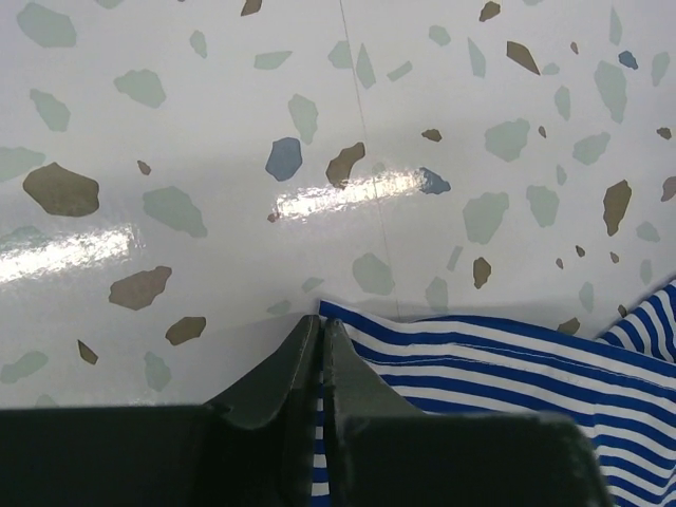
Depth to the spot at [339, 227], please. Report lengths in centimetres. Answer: Somewhere near 15.2 centimetres.
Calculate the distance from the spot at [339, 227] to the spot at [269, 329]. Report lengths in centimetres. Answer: Approximately 4.5 centimetres.
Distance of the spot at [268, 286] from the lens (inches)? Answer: That's 5.8 inches.
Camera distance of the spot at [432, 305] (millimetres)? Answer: Depth: 164 millimetres.
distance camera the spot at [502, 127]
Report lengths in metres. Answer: It's 0.165 metres away.
